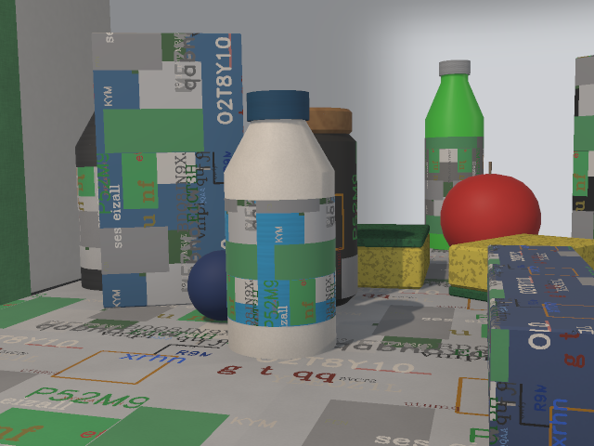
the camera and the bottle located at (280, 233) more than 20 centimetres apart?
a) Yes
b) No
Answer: a)
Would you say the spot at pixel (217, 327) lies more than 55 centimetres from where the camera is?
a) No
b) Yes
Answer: a)
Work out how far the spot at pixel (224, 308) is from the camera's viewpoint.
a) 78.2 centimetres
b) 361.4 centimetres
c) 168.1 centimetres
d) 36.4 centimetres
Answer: d)
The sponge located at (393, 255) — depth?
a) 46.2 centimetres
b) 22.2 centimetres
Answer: a)
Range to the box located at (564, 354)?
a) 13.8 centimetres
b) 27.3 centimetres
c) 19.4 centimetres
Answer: c)
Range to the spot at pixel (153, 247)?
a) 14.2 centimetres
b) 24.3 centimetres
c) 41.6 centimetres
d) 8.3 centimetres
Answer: c)
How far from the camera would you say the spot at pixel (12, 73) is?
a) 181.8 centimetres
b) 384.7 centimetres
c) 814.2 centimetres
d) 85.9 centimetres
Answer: d)
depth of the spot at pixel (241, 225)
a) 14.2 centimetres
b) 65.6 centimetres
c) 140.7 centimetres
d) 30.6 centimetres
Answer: d)
